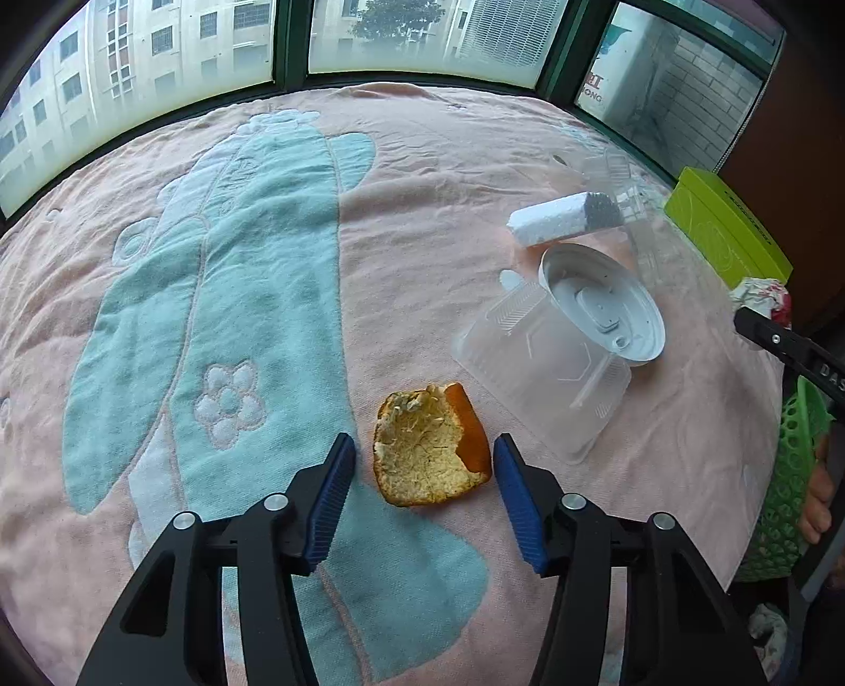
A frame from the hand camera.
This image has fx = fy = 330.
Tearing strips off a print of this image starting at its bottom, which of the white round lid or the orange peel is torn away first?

the orange peel

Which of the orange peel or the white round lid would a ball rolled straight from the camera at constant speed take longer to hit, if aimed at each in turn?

the white round lid

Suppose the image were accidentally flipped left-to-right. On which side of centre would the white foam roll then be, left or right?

left

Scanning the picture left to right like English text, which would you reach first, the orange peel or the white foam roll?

the orange peel

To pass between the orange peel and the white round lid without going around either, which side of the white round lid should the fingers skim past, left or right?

left

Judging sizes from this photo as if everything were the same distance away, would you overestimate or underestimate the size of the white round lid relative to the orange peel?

underestimate

